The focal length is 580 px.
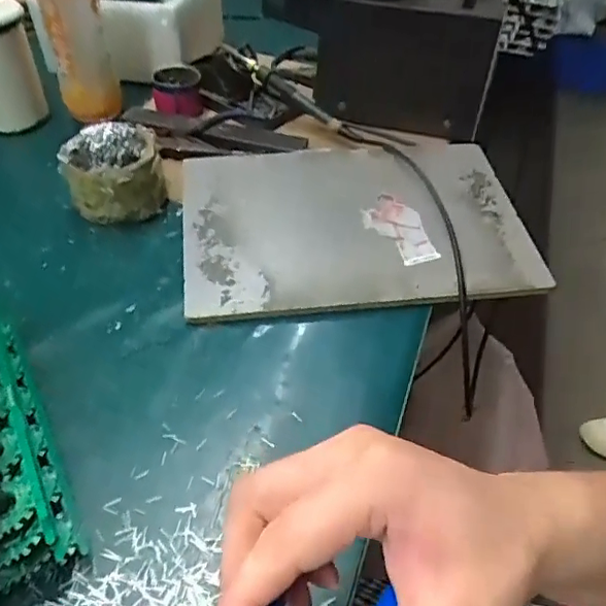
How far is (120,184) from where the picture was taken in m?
0.510

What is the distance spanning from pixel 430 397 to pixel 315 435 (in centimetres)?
42.9

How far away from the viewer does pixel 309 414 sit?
0.387 metres

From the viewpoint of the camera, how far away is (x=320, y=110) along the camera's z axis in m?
0.636

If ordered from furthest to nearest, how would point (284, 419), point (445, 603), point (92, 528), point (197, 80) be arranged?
point (197, 80)
point (284, 419)
point (92, 528)
point (445, 603)

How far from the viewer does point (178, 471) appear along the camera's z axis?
0.351 meters

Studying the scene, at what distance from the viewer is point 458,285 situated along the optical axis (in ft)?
1.536

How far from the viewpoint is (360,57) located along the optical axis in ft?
2.371

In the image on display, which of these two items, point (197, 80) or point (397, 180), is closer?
point (397, 180)

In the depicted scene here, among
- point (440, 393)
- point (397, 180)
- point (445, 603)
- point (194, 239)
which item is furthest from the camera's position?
point (440, 393)

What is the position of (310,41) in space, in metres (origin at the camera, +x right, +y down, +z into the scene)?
(0.009, -0.304, 0.672)

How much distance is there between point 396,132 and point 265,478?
0.514 meters

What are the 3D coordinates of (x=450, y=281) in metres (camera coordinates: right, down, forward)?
(0.120, -0.017, 0.469)

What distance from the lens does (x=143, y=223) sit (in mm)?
542

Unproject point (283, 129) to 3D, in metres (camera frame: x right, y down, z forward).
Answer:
(-0.023, -0.207, 0.690)

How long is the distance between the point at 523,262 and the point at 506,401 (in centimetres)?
31.7

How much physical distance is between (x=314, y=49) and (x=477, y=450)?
0.557 meters

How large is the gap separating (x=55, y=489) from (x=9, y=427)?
45 mm

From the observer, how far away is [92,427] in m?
0.372

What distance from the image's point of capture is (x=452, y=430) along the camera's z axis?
2.578 feet

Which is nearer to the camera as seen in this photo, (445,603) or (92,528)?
(445,603)

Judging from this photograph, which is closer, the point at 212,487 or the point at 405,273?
the point at 212,487

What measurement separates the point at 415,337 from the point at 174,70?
1.435 feet
